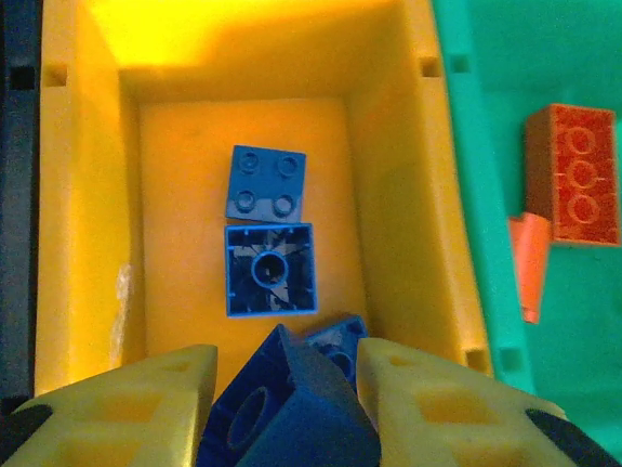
so is the green container at (x=474, y=111) left of the tool tip or what
No
What's the planar correction from the current tool axis to the black container at (x=20, y=78) (cm)? Roughly is fine. Spell it out.
Left eight centimetres and up five centimetres
Distance the end effector must still advance to draw level with the yellow container at (x=95, y=165) (cm)? Roughly is fine. Spell it out.
Five centimetres
need the TCP aimed at the green container at (x=474, y=111), camera frame up or down?
Up
Which side of the fingers is the yellow container at (x=95, y=165) on, and how far over (cm)? Roughly is fine. Spell it out.
Left six centimetres
How far ahead of the fingertips, along the gripper's axis, is the black container at (x=20, y=78) (cm)? Roughly is fine. Spell it out.
Five centimetres
the depth at the blue lego at (x=291, y=415) (cm)? Roughly is fine. Spell it out.
Seven centimetres
Forward gap along the gripper's axis between gripper tips and the green container at (x=474, y=111) (cm)? Roughly is fine. Spell it out.
Six centimetres
